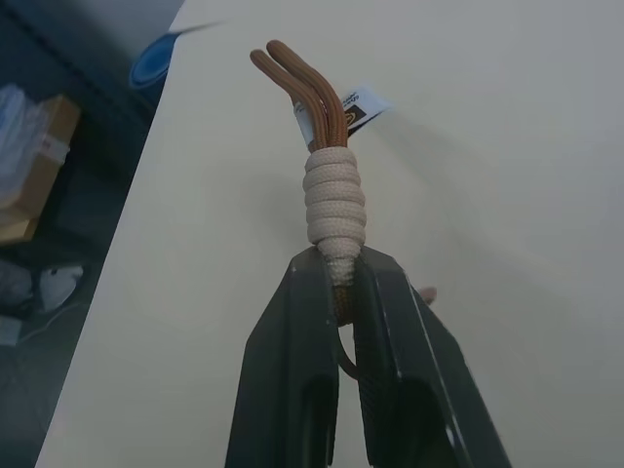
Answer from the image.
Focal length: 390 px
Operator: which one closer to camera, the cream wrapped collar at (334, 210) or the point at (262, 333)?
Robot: the point at (262, 333)
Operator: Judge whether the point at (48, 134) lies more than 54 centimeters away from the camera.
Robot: yep
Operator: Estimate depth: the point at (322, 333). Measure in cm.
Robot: 6.5 centimeters
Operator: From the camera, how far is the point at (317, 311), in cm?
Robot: 6.9 centimeters
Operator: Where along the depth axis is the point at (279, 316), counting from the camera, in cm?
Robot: 7.0 centimeters
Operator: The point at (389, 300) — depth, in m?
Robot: 0.072 meters
